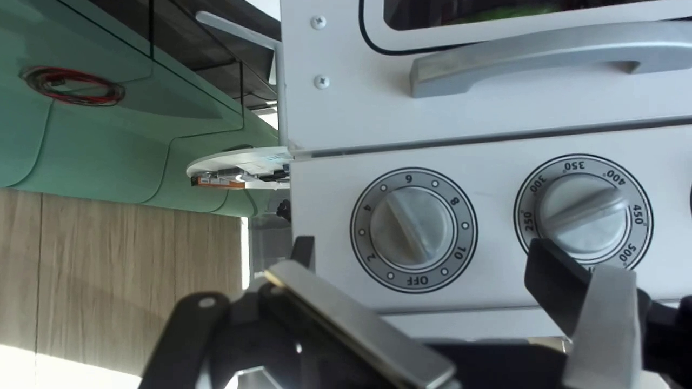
To place the silver handle at pixel (650, 45) at the dial at pixel (412, 218), the robot would have to move it horizontally to the left in the image.
the on-screen vertical direction for getting the silver handle at pixel (650, 45) to the dial at pixel (412, 218) is down
